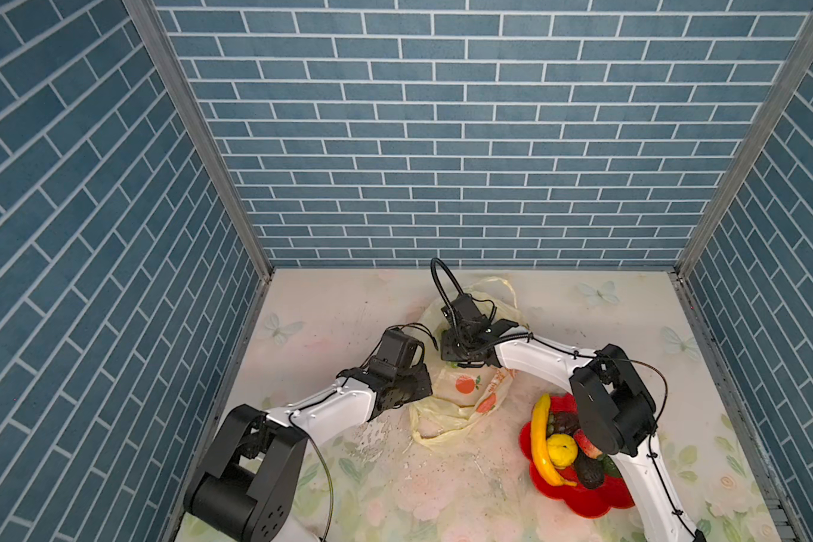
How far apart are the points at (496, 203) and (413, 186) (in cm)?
20.9
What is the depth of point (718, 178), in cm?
105.8
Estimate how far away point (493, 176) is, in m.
1.044
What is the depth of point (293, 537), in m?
0.577
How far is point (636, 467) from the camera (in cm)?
60.9
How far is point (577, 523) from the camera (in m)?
0.816
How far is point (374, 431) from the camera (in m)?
0.931
